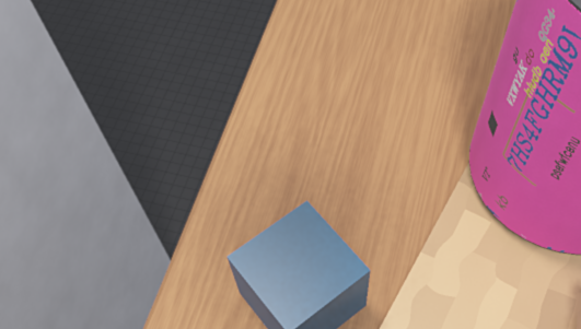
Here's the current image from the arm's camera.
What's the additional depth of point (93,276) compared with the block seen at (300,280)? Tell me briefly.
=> Roughly 562 mm.
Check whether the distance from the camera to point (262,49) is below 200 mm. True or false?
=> false
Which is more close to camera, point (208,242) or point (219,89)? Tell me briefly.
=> Looks like point (208,242).
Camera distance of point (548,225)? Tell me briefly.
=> 216 mm or so.
